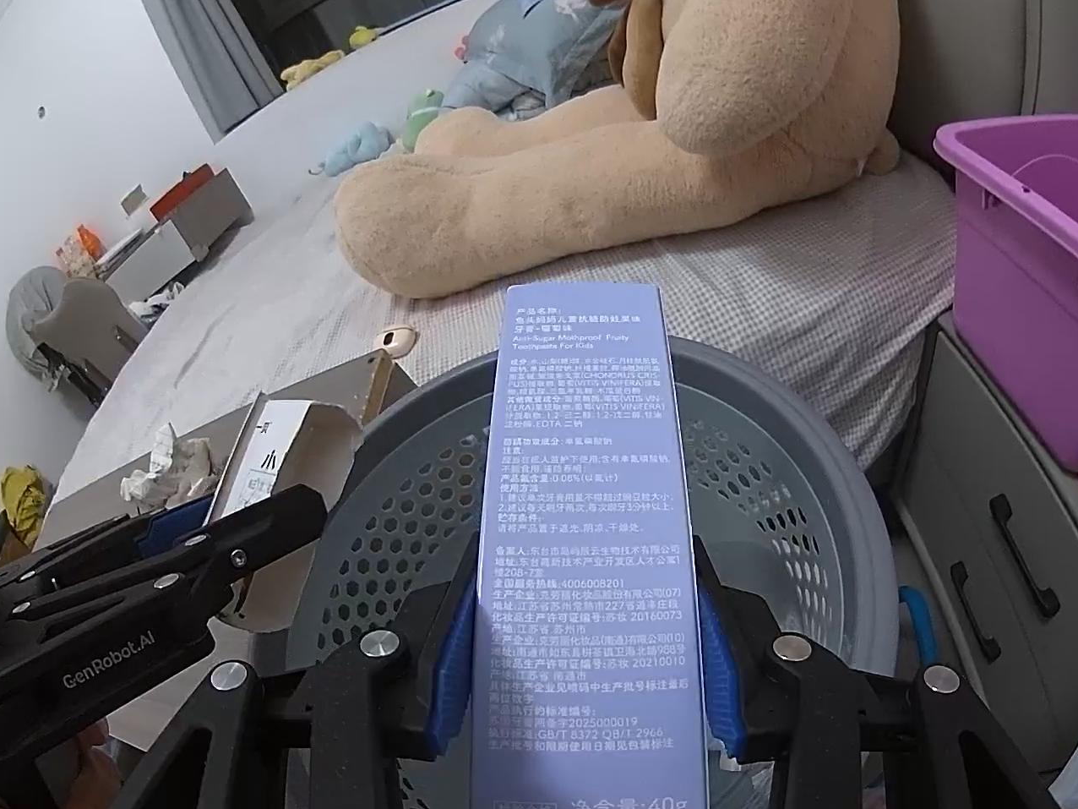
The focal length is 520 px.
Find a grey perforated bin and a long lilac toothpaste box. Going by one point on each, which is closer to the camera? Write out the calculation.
Grey perforated bin: pixel (785, 512), depth ≈ 21.2 cm
Long lilac toothpaste box: pixel (587, 680), depth ≈ 8.6 cm
Compare the depths: 8.6 < 21.2
Answer: long lilac toothpaste box
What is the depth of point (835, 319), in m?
0.430
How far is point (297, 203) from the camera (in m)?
1.428
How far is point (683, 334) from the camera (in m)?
0.463
